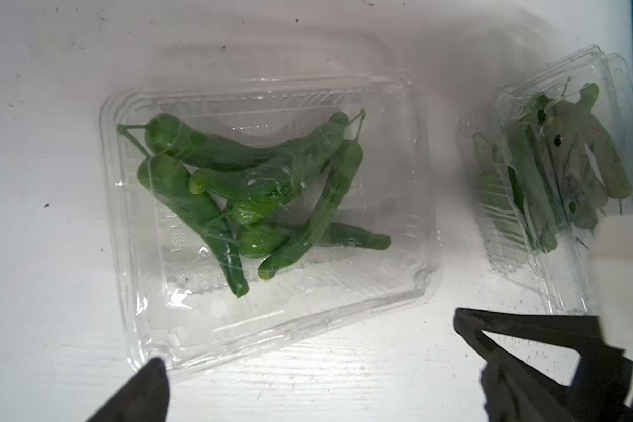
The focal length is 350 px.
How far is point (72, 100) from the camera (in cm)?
20.2
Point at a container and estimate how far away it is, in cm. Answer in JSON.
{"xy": [190, 323], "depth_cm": 22.4}
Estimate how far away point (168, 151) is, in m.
0.182
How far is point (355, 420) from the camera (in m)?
0.265
